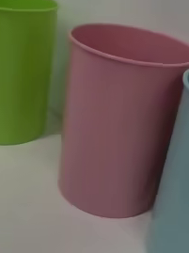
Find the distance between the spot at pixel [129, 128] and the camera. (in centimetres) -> 42.5
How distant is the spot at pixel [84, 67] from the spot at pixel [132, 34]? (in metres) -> 0.142
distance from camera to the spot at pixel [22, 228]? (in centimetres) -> 45.3
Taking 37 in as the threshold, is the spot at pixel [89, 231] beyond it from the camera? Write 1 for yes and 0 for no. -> 0
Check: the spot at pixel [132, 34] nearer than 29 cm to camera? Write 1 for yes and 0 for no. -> 0
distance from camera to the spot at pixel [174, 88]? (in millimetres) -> 409
